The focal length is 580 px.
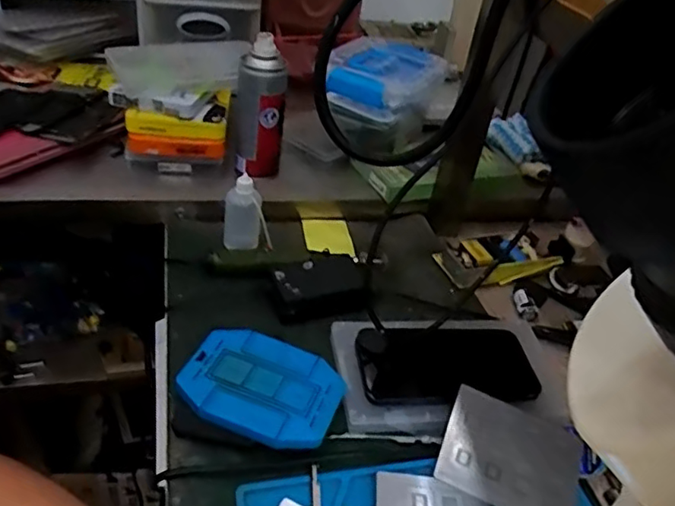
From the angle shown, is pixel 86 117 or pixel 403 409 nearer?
pixel 403 409

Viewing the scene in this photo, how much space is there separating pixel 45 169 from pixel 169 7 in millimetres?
280

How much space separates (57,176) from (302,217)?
0.882 ft

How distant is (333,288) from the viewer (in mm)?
521

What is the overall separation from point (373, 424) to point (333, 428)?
0.102 feet

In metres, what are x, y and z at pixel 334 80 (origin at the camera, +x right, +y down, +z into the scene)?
(-0.004, -0.199, 0.665)

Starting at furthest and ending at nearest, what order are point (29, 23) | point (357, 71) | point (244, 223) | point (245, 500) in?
point (29, 23), point (357, 71), point (244, 223), point (245, 500)

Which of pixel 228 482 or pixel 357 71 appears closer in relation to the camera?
pixel 228 482

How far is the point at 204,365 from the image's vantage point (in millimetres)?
442

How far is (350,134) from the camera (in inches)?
26.55

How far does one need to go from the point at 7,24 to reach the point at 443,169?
1.996 feet

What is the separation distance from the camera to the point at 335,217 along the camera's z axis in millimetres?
659

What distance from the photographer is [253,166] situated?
644 millimetres

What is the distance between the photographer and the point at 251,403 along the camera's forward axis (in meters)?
0.422

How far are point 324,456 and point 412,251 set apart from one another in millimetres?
275

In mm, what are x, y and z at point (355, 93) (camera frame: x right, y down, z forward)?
(21, -185, 672)

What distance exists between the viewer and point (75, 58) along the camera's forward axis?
0.806 meters

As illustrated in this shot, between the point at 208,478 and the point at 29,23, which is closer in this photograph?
the point at 208,478

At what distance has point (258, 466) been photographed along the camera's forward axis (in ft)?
1.329

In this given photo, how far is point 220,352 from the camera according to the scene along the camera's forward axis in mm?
456

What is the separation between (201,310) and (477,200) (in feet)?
1.098

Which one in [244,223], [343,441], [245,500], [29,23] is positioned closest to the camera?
[245,500]

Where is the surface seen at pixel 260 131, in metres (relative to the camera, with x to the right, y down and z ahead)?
(-0.082, -0.128, 0.613)
